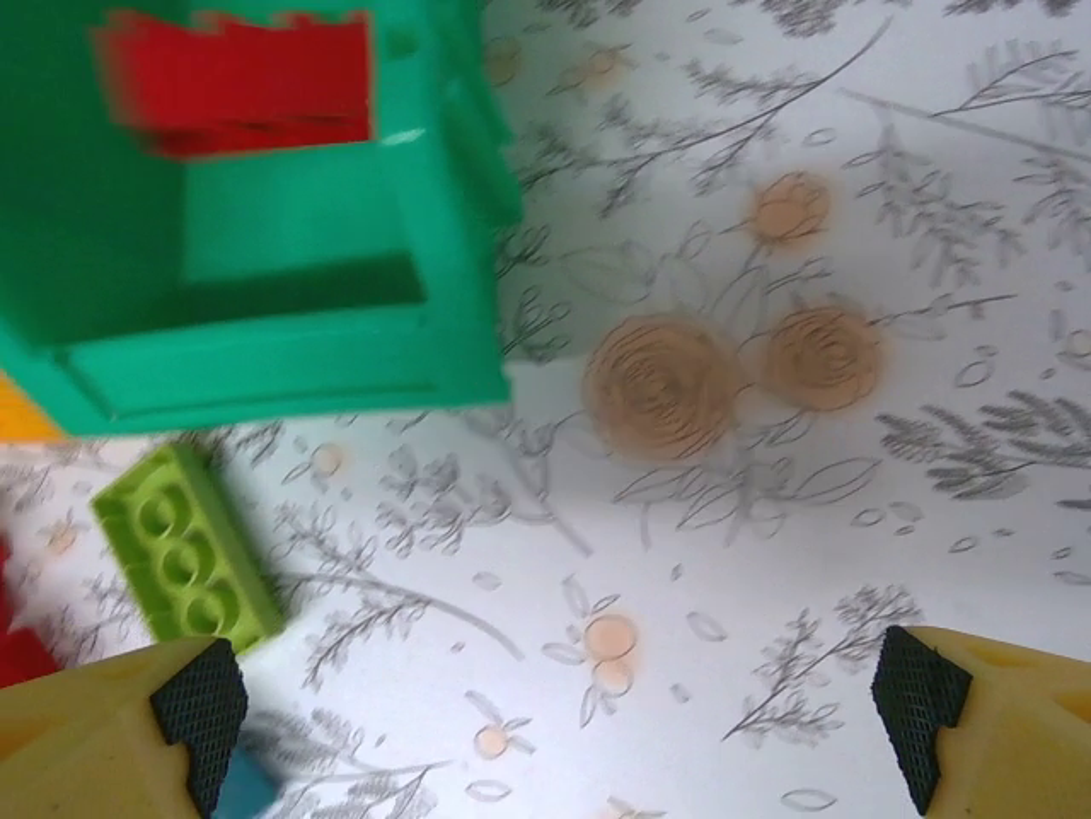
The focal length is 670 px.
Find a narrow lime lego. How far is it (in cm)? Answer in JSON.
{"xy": [179, 545], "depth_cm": 18.7}
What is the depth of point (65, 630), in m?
0.206
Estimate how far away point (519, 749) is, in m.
0.172
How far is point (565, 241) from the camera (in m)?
0.183
